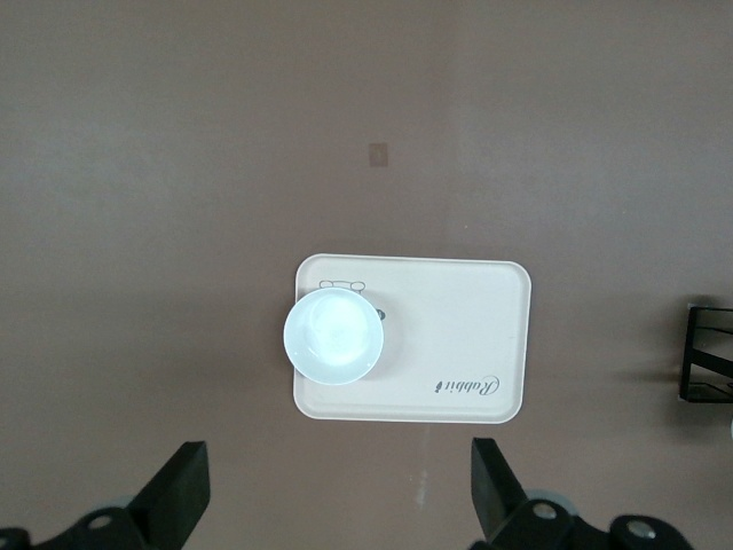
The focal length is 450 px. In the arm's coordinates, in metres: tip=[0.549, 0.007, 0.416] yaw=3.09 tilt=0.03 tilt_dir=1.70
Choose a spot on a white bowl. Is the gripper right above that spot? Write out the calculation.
White bowl: at (335, 332)
Spot straight below the gripper: (359, 295)
Gap right in the picture ~ -0.034 m
Gap up in the picture ~ -0.053 m
Picture right, in the arm's axes = (cos(yaw), sin(yaw)) = (cos(3.09), sin(3.09)) = (-0.999, 0.052)
Picture up, in the arm's axes = (-sin(yaw), cos(yaw)) = (-0.052, -0.999)
Move = gap right * picture right + gap up * picture up = -0.034 * (-0.999, 0.052) + (-0.053) * (-0.052, -0.999) = (0.037, 0.051) m
Target = tip + move = (0.549, 0.007) + (0.037, 0.051) = (0.586, 0.058) m
Distance to move = sqrt(0.037**2 + 0.051**2) = 0.063 m
Lined up (within 0.02 m)? 0.063 >= 0.02, so no
